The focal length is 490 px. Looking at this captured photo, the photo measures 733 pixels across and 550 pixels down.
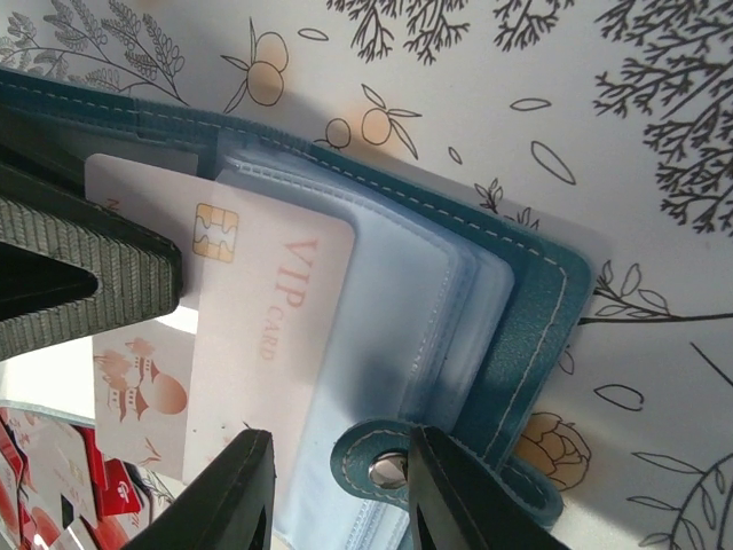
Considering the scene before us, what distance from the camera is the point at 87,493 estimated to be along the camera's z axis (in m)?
0.21

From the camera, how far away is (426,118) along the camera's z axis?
88 millimetres

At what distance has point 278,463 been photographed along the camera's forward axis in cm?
11.6

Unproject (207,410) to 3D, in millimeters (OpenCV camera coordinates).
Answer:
(-38, 33, 116)

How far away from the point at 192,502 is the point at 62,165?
0.237 feet

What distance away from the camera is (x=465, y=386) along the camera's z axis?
0.09 m

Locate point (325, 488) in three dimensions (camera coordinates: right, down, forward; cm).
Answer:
(-1.0, 4.9, 11.2)

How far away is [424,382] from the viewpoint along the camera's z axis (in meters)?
0.09

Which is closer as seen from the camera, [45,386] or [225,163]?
[225,163]

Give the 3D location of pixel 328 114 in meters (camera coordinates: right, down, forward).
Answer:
(-0.008, -0.032, 0.099)

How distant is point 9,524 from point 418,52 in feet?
1.30

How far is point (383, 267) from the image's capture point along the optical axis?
0.303 ft

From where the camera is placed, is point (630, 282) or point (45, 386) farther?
point (45, 386)

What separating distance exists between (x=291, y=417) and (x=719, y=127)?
0.09 metres

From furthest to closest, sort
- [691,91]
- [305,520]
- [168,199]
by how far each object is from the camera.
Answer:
[305,520], [168,199], [691,91]

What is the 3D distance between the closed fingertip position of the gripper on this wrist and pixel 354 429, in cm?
0.5

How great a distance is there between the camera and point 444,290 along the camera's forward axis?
8.7cm

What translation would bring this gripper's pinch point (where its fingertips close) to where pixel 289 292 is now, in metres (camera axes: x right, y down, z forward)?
(-0.012, -0.031, 0.005)

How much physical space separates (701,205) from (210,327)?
0.09 meters

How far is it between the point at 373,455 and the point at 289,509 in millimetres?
37

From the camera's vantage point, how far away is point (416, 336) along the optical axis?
91mm

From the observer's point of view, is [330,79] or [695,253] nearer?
[695,253]

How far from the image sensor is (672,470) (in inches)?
3.12

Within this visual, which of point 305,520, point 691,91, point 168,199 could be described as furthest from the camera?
point 305,520

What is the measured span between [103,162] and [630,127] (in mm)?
90

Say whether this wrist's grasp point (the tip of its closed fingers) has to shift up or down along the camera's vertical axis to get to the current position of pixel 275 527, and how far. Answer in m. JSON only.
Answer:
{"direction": "down", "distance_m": 0.029}

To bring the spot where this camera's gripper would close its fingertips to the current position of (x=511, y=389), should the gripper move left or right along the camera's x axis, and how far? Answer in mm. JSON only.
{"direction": "right", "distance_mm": 29}
